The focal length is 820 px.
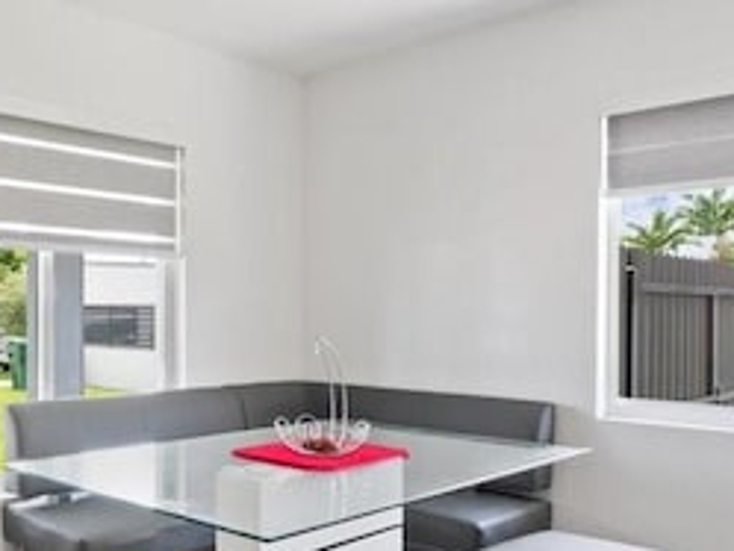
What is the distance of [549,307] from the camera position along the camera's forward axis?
3.77 m

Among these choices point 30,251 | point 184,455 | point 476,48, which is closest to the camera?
point 184,455

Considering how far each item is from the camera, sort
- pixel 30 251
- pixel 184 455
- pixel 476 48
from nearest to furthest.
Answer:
pixel 184 455
pixel 30 251
pixel 476 48

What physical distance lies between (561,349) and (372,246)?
1050mm

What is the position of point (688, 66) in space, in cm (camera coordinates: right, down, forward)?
(111, -76, 350)

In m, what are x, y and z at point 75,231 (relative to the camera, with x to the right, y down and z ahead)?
(-1.24, -0.19, 3.35)

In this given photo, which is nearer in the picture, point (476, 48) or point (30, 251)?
point (30, 251)

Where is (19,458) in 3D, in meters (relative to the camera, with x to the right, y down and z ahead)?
(-1.32, 0.70, 2.92)

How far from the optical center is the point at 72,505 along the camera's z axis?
117 inches

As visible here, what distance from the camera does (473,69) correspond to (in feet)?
13.1

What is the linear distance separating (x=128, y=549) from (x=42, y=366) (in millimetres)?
1074

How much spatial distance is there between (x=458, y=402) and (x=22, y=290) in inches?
78.9

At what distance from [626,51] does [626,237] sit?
73 centimetres

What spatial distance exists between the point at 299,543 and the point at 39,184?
1.82 metres

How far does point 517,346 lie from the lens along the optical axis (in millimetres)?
3840

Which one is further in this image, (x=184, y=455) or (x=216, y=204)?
(x=216, y=204)

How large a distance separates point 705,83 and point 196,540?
8.20ft

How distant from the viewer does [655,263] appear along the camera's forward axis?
3762mm

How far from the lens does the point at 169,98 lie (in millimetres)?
3777

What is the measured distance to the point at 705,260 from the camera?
370 centimetres

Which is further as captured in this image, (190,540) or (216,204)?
(216,204)

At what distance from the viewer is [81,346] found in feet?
11.6

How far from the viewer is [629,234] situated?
3.76 m
